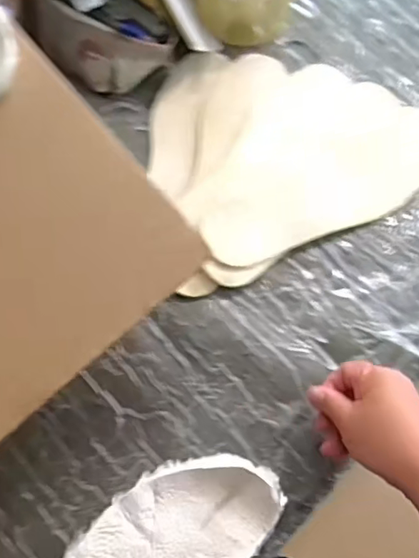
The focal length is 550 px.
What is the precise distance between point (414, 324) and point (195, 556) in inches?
11.45

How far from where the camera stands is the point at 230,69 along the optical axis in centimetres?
60.8

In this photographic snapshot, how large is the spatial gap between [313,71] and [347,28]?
83 mm

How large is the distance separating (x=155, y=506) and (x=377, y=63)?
52.2 centimetres

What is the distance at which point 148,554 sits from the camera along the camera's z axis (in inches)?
16.83

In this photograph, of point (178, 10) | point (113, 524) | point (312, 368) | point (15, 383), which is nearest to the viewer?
point (15, 383)

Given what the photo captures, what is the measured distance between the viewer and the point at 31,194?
406 mm

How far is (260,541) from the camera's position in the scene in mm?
440

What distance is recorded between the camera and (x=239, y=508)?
445 mm

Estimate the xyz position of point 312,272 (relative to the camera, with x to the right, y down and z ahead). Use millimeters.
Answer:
(98, -5, 547)

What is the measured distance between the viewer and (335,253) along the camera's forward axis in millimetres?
560

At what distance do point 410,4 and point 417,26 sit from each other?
0.034 metres

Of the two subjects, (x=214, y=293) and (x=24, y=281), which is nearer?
(x=24, y=281)

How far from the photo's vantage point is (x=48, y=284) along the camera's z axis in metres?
0.395

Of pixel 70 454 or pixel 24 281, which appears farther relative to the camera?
pixel 70 454

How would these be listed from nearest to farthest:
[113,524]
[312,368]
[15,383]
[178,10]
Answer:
[15,383] < [113,524] < [312,368] < [178,10]

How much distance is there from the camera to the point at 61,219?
1.328 ft

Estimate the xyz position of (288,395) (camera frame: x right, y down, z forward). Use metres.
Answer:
(0.072, 0.107, 0.510)

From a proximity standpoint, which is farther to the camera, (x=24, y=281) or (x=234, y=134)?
(x=234, y=134)

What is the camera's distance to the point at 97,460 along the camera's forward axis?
1.533 feet

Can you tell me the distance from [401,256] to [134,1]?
36.6 cm

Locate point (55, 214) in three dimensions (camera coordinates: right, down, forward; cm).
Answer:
(-11.5, -4.8, 40.6)

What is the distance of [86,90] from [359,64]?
0.986 ft
